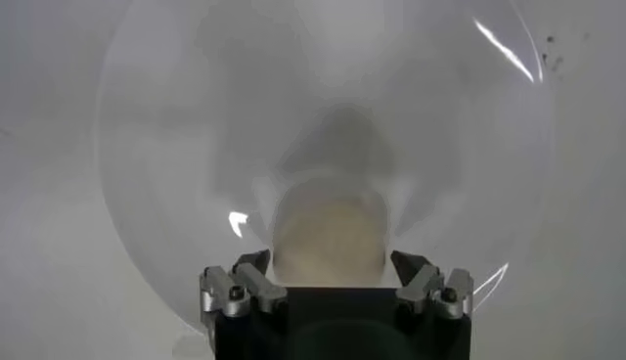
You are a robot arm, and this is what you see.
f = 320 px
the spot at (x=63, y=331) camera depth: 23.8 cm
dist the spot at (x=481, y=283) to the spot at (x=479, y=264): 1.6 cm
depth of the spot at (x=152, y=137): 22.5 cm
the spot at (x=225, y=241) depth estimate: 24.1 cm
the spot at (x=479, y=264) range from camera: 26.0 cm
the spot at (x=63, y=331) / the spot at (x=338, y=22) distance: 30.7 cm
the spot at (x=481, y=283) z distance from camera: 26.2 cm
